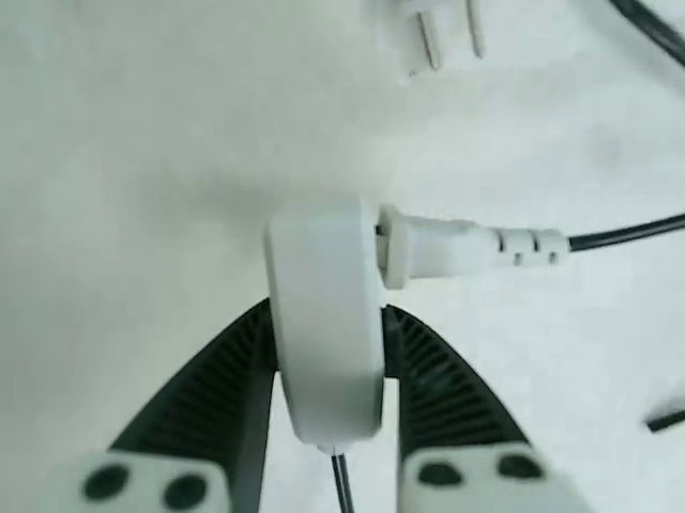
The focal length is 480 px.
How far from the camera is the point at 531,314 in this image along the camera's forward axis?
15.6 cm

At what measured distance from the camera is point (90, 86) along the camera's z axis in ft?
0.415

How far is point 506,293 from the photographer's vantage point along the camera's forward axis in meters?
0.153

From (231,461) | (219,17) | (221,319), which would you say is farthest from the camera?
(221,319)

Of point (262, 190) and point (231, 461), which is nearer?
point (231, 461)

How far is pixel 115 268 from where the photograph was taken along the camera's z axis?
0.141 meters

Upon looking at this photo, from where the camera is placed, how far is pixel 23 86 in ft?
0.411

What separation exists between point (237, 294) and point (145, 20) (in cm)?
7.7

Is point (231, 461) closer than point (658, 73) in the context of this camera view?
Yes

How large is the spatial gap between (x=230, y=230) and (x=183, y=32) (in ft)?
0.174

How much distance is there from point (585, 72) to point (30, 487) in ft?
0.706

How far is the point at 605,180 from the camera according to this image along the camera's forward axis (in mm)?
145

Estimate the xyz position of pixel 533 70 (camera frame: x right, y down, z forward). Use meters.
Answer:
(0.050, -0.052, 0.135)

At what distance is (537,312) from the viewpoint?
0.156 m

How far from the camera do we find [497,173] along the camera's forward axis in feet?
0.466

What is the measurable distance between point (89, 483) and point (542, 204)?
131mm

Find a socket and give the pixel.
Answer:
(322, 268)

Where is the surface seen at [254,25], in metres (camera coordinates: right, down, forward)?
(-0.025, -0.060, 0.126)
